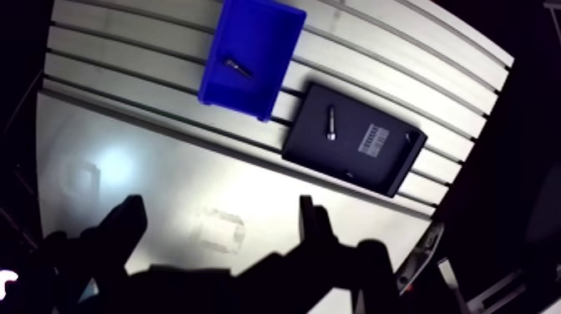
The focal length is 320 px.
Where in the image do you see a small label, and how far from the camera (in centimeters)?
(373, 139), 50.6 centimeters

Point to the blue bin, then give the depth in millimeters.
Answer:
[268,48], 449 millimeters

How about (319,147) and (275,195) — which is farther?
(275,195)

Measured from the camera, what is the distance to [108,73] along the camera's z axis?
1.525 feet

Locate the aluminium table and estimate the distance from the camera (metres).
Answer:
(125, 74), 0.467 metres

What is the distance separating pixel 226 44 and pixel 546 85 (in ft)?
5.589

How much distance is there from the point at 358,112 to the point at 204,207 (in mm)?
310

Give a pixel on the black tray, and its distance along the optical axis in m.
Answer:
[393,171], 0.526 m

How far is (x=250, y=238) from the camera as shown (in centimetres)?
59.4

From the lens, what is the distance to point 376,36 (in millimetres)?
439

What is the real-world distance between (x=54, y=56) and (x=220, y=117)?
33.4 centimetres

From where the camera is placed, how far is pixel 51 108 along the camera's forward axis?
0.475 m

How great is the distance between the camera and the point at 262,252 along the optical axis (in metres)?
0.604

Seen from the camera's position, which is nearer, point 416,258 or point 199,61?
point 199,61

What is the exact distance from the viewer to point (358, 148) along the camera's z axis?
513mm

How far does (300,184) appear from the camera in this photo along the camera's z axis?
1.761 feet

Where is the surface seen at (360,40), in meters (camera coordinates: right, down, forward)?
(0.124, -0.188, 0.443)

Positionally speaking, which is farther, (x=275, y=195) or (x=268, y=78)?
(x=275, y=195)

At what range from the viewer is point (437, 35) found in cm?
43.2

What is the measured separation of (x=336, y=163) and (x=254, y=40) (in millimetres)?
237

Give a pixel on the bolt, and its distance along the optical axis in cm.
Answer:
(331, 122), 48.4 cm

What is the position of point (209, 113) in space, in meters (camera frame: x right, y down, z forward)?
(-0.107, -0.083, 0.497)
